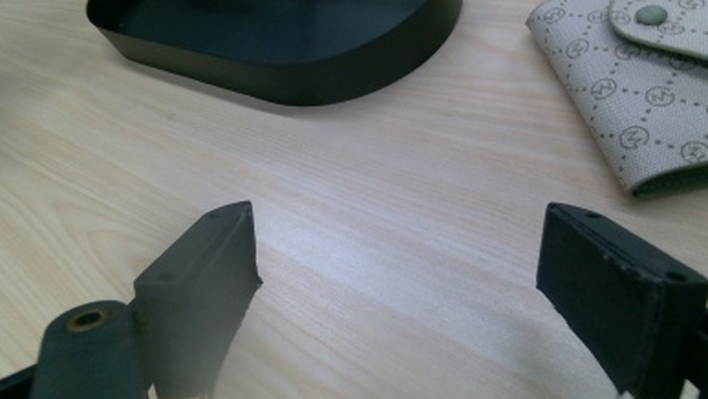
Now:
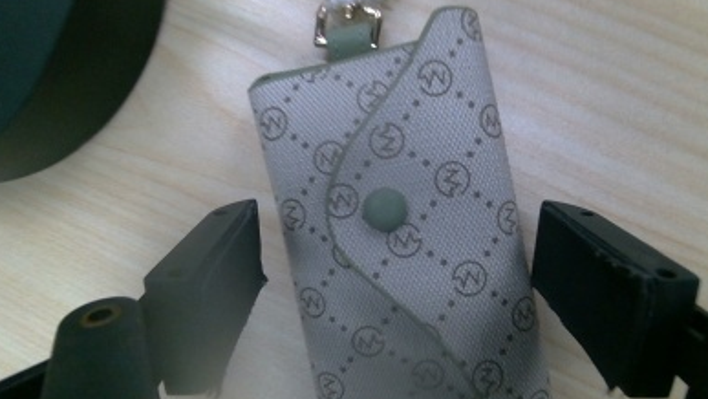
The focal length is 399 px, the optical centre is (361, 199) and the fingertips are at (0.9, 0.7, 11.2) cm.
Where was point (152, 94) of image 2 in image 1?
[450, 49]
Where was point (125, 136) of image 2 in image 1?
[435, 69]
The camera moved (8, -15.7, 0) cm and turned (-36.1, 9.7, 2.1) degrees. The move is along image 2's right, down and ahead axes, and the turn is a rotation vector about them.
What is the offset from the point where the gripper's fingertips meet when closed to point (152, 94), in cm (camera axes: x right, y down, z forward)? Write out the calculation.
In image 1: (450, 49)
Lens distortion: small
With the camera's turn undone = (450, 49) rotated by (36.1, -9.7, -2.1) degrees = (399, -398)
Shift in y = -398 − 94 = -492 px
Pixels from centre = -398 − 199 = -597 px
Depth = (focal length × move down − pixels from centre × move ahead) ÷ shift = (399 × (-15.7) − (-597) × 0) ÷ (-492) = (-6264.3 − 0) ÷ (-492) = -6264.3 ÷ (-492) = 12.7 cm
Right of the camera = (x − centre x) × depth ÷ focal length = (152 − 361) × 12.7 ÷ 399 = -6.7 cm
Down from the camera = (y − centre y) × depth ÷ focal length = (94 − 199) × 12.7 ÷ 399 = -3.3 cm
From the fingertips = (right, down, depth) − fingertips = (-6.7, -3.3, 12.7) − (0.9, 0.7, 11.2) = (-7.6, -4.0, 1.5) cm
If I closed now, would that point be between the fingertips? no
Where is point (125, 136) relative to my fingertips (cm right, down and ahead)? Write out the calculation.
In image 1: (435, 69)
Lens distortion: small
With the camera's turn undone = (435, 69) rotated by (36.1, -9.7, -2.1) degrees = (374, -347)
Shift in y = -347 − 136 = -483 px
Pixels from centre = -347 − 199 = -546 px
Depth = (focal length × move down − pixels from centre × move ahead) ÷ shift = (399 × (-15.7) − (-546) × 0) ÷ (-483) = (-6264.3 − 0) ÷ (-483) = -6264.3 ÷ (-483) = 13.0 cm
Right of the camera = (x − centre x) × depth ÷ focal length = (125 − 361) × 13.0 ÷ 399 = -7.7 cm
Down from the camera = (y − centre y) × depth ÷ focal length = (136 − 199) × 13.0 ÷ 399 = -2.1 cm
From the fingertips = (right, down, depth) − fingertips = (-7.7, -2.1, 13.0) − (0.9, 0.7, 11.2) = (-8.6, -2.8, 1.8) cm
If I closed now, would that point be between the fingertips? no
